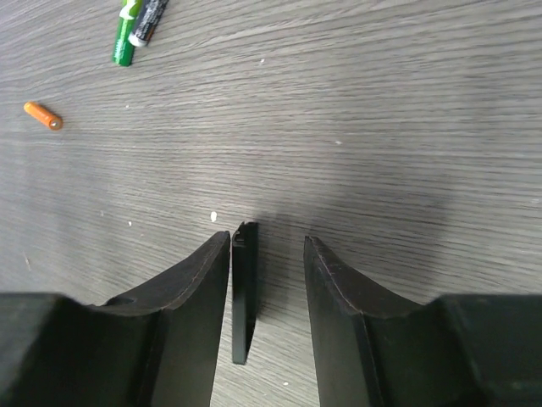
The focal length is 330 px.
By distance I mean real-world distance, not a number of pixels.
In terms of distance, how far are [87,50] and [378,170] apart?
8.49 inches

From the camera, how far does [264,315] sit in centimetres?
17.3

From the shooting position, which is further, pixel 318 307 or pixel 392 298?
pixel 318 307

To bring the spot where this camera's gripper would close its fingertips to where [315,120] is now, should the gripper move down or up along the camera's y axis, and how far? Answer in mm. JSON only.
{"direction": "up", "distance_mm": 53}

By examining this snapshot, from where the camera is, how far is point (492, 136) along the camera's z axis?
0.108m

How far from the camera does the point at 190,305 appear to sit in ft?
0.265

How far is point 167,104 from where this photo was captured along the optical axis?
191 millimetres

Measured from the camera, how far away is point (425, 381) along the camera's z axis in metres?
0.042

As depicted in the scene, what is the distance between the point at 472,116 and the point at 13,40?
35.6 centimetres

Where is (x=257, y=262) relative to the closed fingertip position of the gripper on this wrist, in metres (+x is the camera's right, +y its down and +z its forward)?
(-0.005, 0.012, 0.019)

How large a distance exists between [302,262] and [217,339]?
0.054m

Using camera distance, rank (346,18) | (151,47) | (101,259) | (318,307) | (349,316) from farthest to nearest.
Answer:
1. (101,259)
2. (151,47)
3. (346,18)
4. (318,307)
5. (349,316)

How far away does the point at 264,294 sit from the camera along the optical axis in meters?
0.171

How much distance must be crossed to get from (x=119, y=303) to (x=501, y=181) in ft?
0.389

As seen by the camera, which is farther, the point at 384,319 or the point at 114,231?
the point at 114,231

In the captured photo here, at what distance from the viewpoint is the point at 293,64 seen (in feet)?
0.470

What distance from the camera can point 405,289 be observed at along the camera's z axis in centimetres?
13.1

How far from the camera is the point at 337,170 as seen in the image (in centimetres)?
13.9

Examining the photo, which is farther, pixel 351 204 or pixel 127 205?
pixel 127 205

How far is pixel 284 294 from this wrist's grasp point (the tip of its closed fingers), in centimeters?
3.2

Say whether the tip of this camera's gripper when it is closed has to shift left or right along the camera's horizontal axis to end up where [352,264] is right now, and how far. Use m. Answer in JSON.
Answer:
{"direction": "right", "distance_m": 0.037}

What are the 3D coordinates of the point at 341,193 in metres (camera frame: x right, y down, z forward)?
(0.029, -0.004, 0.140)

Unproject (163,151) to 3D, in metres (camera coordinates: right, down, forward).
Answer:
(-0.066, -0.031, 0.199)

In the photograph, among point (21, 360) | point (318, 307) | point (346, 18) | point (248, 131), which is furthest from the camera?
point (248, 131)

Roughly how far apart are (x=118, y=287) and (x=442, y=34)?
253mm

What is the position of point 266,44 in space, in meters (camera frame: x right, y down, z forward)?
(-0.003, -0.072, 0.149)

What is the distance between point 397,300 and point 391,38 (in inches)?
3.71
